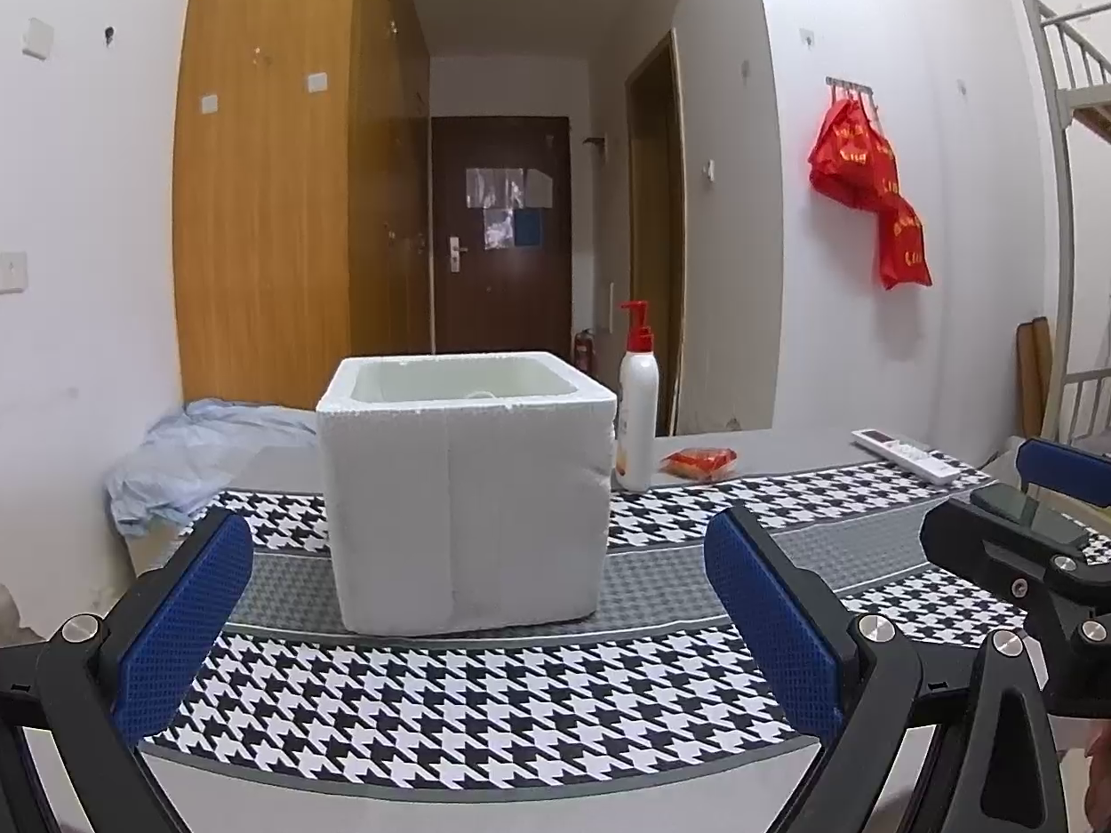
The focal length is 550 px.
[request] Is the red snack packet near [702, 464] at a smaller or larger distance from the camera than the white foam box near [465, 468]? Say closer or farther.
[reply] farther
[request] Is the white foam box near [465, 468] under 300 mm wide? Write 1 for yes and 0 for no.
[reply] 1
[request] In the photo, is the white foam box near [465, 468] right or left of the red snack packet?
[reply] left
